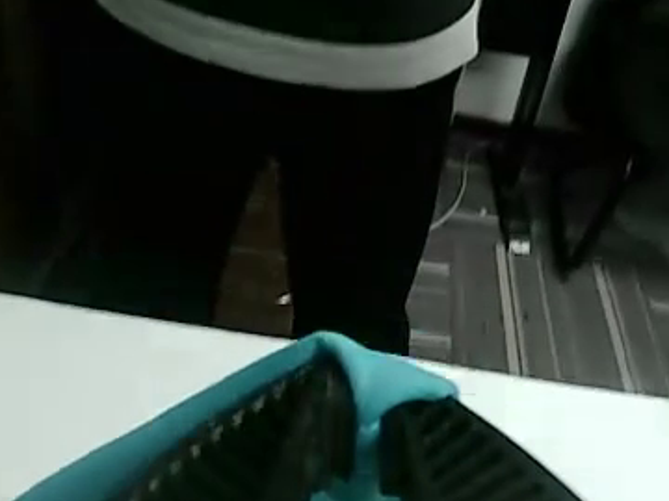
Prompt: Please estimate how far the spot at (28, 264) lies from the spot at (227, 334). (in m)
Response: Close to 1.22m.

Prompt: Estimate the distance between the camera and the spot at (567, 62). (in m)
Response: Its depth is about 1.91m.

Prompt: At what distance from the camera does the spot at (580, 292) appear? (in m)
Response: I'd estimate 1.72m.

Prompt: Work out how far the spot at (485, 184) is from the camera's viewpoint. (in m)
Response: 2.00m from the camera.

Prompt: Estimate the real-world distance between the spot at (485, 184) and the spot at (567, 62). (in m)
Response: Somewhere around 0.34m.

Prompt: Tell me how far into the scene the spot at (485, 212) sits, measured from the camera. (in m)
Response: Around 1.92m.

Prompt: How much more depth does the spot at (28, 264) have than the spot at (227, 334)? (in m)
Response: Something like 1.11m.

